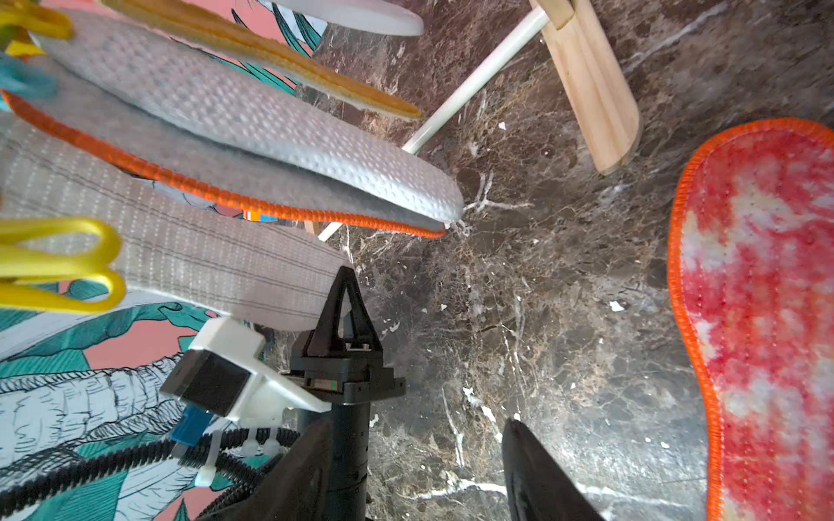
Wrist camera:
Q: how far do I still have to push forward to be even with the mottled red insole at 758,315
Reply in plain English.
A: Measured along the approach axis, the fingertips are short of the mottled red insole at 758,315 by 56 millimetres.
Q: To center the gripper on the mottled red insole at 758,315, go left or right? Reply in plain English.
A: Compared with the jaws, the mottled red insole at 758,315 is off to the right.
